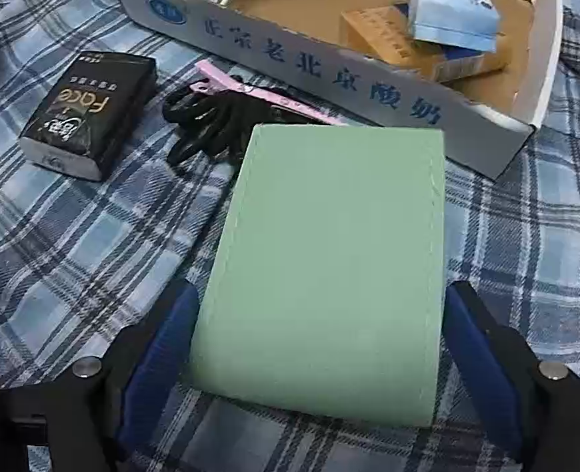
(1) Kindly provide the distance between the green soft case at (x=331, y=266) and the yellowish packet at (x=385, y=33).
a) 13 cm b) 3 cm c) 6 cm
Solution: a)
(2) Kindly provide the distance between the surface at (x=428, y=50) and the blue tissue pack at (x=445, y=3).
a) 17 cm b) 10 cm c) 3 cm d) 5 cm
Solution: c)
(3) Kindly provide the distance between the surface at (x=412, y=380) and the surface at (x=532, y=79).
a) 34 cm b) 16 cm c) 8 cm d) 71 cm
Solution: b)
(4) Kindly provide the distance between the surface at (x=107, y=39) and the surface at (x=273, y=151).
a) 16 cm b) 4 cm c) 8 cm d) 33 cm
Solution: a)
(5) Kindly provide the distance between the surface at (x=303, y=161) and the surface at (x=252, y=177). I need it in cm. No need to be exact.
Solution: 2 cm
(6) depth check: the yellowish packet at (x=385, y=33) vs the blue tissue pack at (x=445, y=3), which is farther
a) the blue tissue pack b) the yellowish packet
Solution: b)
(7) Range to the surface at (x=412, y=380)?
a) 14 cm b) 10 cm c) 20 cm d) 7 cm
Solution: b)
